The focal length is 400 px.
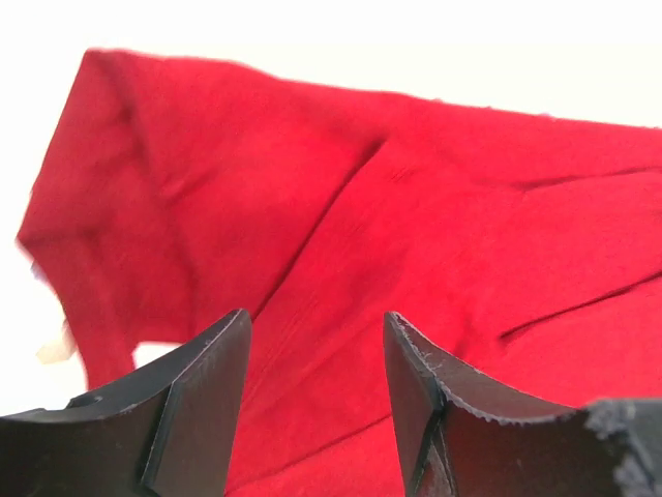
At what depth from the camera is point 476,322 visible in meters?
0.28

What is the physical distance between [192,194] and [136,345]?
0.276 feet

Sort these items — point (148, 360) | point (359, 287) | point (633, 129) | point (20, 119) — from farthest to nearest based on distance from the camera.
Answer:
1. point (633, 129)
2. point (359, 287)
3. point (148, 360)
4. point (20, 119)

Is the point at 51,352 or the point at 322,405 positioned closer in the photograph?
the point at 51,352

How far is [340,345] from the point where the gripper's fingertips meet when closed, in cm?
9.8

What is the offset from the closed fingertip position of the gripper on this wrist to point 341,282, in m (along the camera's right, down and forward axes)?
(0.011, -0.007, 0.089)

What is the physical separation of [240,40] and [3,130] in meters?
0.12

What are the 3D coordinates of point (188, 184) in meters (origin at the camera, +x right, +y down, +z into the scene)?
(-0.073, -0.033, 0.197)

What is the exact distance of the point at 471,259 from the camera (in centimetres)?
27.0

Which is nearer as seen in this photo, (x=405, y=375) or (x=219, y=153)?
(x=405, y=375)

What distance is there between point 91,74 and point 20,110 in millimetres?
35

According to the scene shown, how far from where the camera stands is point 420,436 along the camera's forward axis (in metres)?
0.09

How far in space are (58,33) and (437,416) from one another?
0.22m

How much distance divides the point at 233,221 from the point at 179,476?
14.7 centimetres

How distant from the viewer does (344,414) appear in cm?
25.8

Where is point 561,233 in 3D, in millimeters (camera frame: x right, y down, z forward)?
(168, -14, 300)

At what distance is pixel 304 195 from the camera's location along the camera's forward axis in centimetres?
22.4

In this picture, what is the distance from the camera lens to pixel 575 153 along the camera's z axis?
293 millimetres

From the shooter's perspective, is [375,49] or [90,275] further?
[375,49]

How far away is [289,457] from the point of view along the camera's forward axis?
24.9 centimetres

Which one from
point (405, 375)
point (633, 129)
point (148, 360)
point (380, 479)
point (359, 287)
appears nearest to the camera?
point (405, 375)

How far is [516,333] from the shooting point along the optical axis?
0.987ft

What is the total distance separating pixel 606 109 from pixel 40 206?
1.224ft

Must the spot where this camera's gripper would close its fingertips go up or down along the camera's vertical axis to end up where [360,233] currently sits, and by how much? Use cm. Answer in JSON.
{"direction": "up", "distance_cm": 3.5}

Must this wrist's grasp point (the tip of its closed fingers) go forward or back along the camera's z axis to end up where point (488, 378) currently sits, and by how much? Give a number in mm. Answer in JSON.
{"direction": "back", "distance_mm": 62}

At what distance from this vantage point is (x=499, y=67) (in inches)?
10.44

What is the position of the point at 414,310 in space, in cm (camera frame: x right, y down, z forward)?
(4.9, 3.8, 26.1)
